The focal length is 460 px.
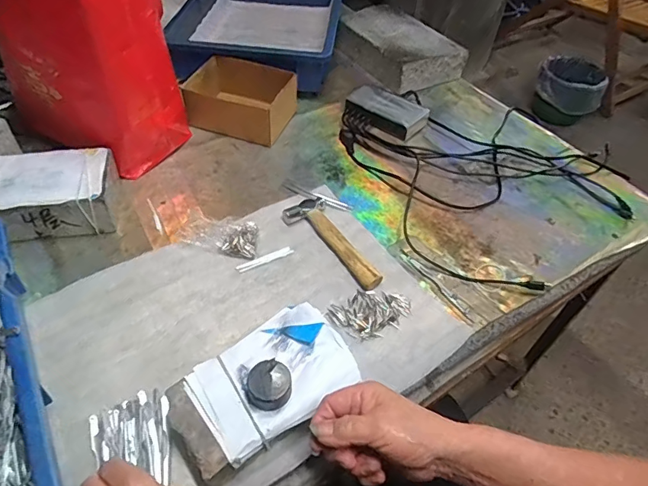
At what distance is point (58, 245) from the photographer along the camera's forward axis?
0.562 m

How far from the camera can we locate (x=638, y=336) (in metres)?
1.077

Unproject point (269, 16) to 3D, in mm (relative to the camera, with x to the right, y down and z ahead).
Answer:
(-116, -482, 956)

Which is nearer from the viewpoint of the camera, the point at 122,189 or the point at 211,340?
the point at 211,340

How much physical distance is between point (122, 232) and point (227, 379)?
0.268 m

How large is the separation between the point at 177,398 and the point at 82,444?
94 mm

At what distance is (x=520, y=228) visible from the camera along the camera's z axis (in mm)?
608

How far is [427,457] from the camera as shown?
343 mm

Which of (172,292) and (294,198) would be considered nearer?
(172,292)

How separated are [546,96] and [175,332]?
150.5 centimetres

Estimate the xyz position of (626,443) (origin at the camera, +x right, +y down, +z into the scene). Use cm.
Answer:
(60.3, 39.9, 93.4)

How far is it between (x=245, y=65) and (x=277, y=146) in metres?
0.146

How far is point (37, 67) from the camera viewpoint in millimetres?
522

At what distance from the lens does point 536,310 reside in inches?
20.07

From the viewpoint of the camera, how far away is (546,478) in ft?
1.116

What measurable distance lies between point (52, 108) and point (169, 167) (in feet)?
0.532

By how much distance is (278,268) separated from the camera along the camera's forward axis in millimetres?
554

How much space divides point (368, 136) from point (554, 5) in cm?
146.1

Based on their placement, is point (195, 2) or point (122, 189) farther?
point (195, 2)

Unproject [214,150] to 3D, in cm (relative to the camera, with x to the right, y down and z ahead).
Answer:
(-16.8, -14.1, 69.0)

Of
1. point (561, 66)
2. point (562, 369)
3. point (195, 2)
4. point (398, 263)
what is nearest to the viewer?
point (398, 263)

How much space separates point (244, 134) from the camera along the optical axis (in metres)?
0.698

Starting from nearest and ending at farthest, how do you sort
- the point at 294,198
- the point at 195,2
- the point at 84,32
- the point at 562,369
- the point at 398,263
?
the point at 84,32 < the point at 398,263 < the point at 294,198 < the point at 195,2 < the point at 562,369
